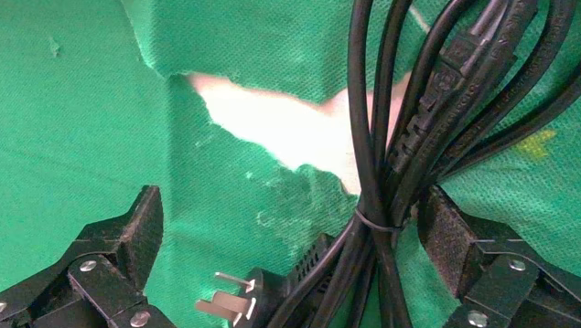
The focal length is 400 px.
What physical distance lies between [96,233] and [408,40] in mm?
123

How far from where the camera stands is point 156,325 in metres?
0.08

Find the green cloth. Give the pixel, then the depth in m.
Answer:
[15, 89], 0.212 m

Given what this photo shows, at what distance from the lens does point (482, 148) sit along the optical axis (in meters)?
0.14

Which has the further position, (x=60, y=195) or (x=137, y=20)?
(x=60, y=195)

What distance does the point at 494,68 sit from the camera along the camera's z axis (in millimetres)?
110

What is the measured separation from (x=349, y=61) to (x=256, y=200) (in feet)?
0.27

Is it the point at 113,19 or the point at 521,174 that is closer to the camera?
the point at 521,174

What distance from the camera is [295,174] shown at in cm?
17.6

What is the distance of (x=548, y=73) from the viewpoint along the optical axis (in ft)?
0.44

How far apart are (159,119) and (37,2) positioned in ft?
0.27

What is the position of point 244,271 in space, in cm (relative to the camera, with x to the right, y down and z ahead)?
(-2.4, 5.6, 20.4)

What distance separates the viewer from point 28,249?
25.6cm

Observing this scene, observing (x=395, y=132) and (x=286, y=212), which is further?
(x=286, y=212)

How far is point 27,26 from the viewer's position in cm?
19.4

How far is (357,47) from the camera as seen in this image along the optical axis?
13.2 centimetres

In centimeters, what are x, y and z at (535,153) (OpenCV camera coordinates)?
(8.4, -0.4, 14.2)

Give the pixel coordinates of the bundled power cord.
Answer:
(425, 126)

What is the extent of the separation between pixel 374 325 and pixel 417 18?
12.8 cm
